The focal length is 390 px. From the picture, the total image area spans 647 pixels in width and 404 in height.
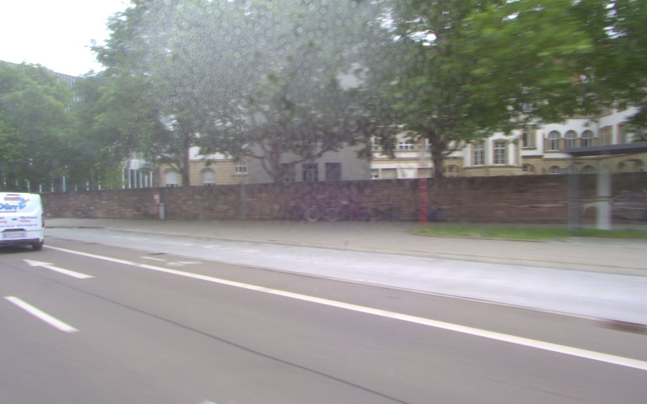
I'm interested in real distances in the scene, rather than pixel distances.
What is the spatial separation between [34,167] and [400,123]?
4776 centimetres

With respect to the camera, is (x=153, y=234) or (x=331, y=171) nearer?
(x=153, y=234)

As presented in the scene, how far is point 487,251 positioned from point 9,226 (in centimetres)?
1469

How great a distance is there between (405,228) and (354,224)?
125 inches

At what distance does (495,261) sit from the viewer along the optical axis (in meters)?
9.12

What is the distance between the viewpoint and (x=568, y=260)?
846 centimetres

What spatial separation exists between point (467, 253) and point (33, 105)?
43.5 metres

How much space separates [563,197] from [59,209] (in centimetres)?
3926

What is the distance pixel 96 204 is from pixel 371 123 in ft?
76.8

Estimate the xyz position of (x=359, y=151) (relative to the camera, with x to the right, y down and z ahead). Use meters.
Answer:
(2.68, -3.53, 28.58)

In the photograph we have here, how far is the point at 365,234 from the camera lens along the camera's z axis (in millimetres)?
14641

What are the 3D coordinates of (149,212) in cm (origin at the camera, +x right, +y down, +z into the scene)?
(-1281, 76, 2904)

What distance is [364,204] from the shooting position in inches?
847

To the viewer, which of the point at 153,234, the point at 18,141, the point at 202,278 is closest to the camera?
the point at 202,278

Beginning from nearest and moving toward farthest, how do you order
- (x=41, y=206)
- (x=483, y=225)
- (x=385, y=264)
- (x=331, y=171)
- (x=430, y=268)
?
(x=430, y=268), (x=385, y=264), (x=41, y=206), (x=483, y=225), (x=331, y=171)

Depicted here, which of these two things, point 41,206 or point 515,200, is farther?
point 515,200

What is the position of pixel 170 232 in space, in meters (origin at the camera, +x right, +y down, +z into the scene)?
(-7.30, 1.39, 18.89)

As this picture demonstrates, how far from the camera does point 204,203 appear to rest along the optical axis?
26441mm

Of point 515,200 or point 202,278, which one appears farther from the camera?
point 515,200

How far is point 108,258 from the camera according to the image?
464 inches

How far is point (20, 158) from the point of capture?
4176 centimetres

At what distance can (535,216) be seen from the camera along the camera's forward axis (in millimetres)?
18501

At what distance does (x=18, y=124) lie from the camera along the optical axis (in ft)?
142
